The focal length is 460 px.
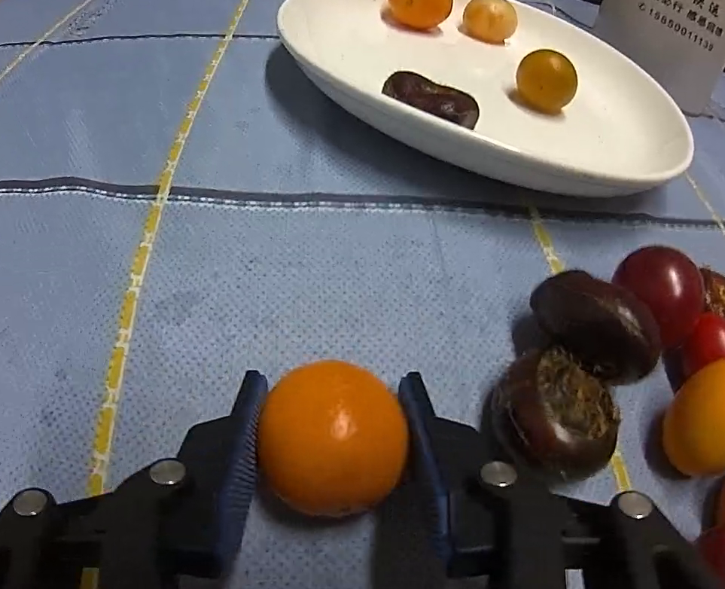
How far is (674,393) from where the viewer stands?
0.147 metres

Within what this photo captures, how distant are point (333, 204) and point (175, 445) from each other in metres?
0.107

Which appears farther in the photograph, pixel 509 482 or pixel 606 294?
pixel 606 294

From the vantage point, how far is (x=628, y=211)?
0.212m

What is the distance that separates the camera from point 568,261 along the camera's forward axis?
0.180 metres

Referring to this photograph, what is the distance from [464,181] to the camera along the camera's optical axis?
0.658ft

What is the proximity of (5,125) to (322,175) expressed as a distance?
0.183 metres

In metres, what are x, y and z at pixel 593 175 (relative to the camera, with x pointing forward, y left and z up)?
(0.160, -0.090, 0.045)

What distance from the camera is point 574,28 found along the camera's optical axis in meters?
0.298

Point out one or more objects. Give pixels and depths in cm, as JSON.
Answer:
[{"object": "blue checked cloth", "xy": [38, 230], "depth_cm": 15.0}, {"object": "white oval plate", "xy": [361, 26], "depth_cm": 27.5}, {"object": "small orange", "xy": [333, 438], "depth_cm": 9.4}]

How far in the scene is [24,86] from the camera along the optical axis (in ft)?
0.691

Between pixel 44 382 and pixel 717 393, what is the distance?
0.684 ft

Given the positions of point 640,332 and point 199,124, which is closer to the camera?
point 640,332

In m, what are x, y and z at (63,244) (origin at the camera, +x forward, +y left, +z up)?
(0.148, 0.113, 0.018)

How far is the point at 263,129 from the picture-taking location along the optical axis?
204mm

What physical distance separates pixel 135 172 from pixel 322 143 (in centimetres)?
8.5

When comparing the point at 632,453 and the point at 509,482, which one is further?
the point at 632,453

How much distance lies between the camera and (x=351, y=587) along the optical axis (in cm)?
10.1
